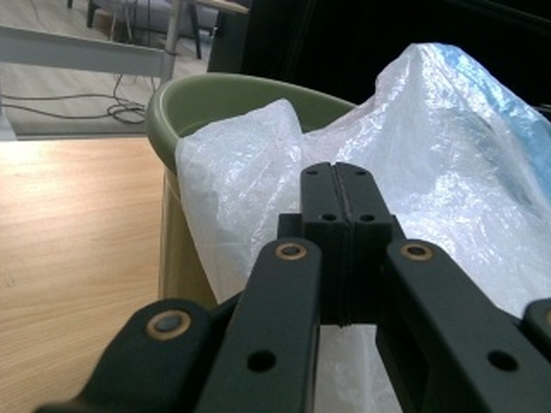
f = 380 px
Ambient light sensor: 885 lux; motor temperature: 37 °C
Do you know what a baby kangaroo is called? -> A joey.
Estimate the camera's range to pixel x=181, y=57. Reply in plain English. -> Approximately 340.7 cm.
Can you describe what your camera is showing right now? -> My closed black gripper is in front of a green bin with a crinkled translucent plastic bag over its rim, beside a light wooden surface.
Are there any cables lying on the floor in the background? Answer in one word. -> Yes
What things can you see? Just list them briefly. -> Green bin, plastic bag, wooden surface, cables, black gripper.
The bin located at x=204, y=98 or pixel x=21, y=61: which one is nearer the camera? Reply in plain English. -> It looks like the bin located at x=204, y=98 is nearer.
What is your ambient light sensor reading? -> My ambient light sensor reads 885 lux.
